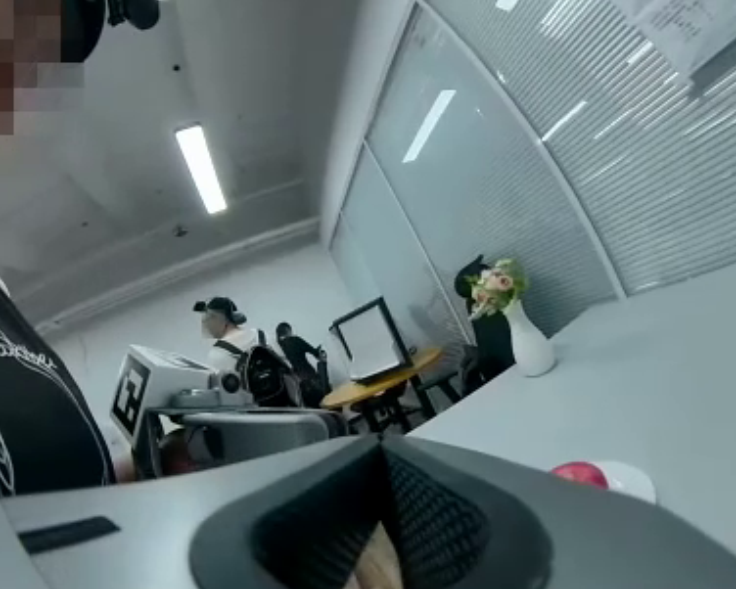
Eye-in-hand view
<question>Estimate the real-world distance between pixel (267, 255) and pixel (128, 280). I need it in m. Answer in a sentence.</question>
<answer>Taking depth into account, pixel (267, 255) and pixel (128, 280) are 2.25 metres apart.</answer>
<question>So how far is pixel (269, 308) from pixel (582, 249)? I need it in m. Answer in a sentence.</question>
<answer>The vector from pixel (269, 308) to pixel (582, 249) has a length of 3.86 metres.</answer>
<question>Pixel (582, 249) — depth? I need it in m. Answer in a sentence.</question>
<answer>Relative to the camera, pixel (582, 249) sits at a depth of 0.98 metres.</answer>
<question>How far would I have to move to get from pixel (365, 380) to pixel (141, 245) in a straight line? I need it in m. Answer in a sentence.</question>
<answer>The actual distance between pixel (365, 380) and pixel (141, 245) is close to 4.06 metres.</answer>
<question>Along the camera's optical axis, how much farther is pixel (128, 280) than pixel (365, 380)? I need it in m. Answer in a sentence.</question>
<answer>How much farther pixel (128, 280) is than pixel (365, 380) from the camera: 1.95 metres.</answer>
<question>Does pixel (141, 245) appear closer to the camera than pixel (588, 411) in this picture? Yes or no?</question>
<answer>no</answer>
